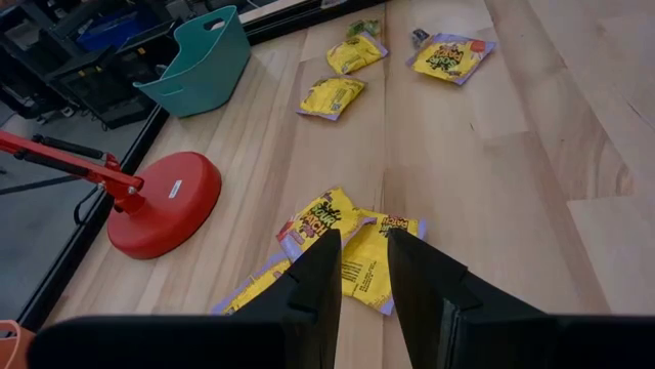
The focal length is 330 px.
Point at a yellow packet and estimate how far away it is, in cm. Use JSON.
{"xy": [360, 50], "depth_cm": 47.0}
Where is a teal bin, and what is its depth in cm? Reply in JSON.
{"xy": [191, 90], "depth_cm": 50.1}
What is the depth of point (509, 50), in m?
0.372
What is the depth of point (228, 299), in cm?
28.7
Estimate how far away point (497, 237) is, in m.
0.249
